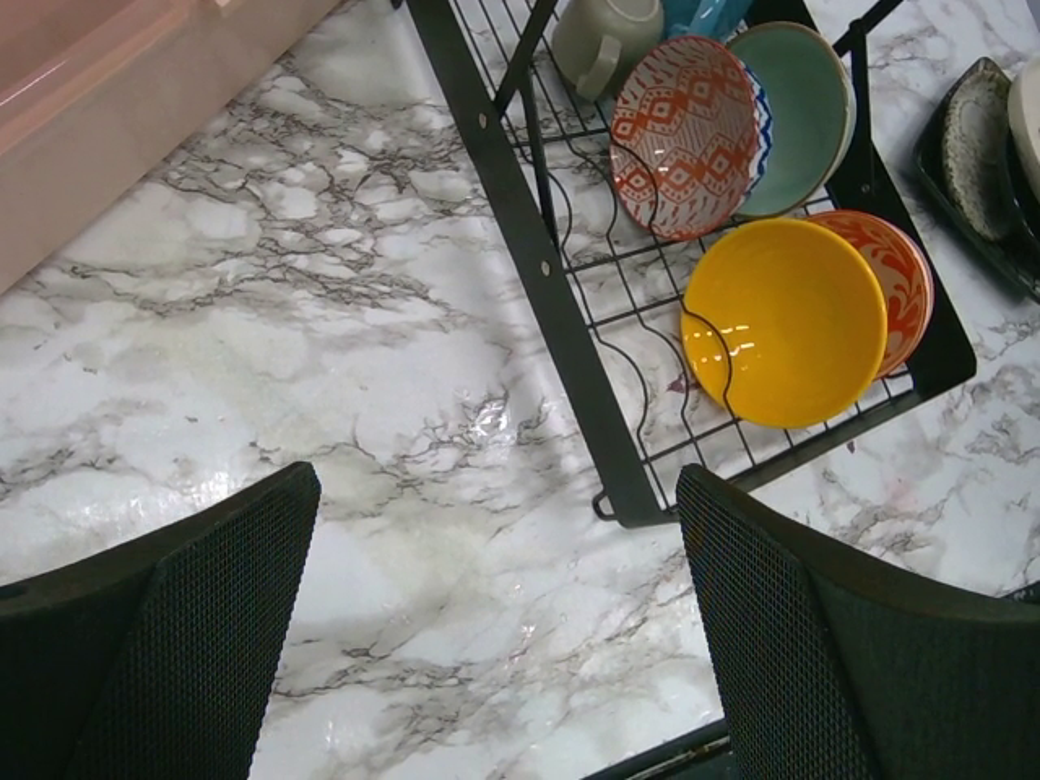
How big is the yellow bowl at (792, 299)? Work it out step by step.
Real size ≈ 12.4 cm
Edges: (784, 218), (784, 426)
Size in pixels = 426 - 218 = 208 px
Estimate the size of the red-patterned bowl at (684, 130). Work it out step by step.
Real size ≈ 11.7 cm
Edges: (684, 38), (684, 239)
Size in pixels = 239 - 38 = 201 px
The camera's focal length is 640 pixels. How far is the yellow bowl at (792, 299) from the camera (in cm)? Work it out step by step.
Distance from the camera = focal length * real size / size in pixels = 640 * 12.4 / 208 = 38.2 cm
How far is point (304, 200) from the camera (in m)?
0.377
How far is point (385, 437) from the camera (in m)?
0.360
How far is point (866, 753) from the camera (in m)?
0.071
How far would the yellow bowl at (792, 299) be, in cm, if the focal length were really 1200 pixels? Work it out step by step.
Distance from the camera = focal length * real size / size in pixels = 1200 * 12.4 / 208 = 71.5 cm
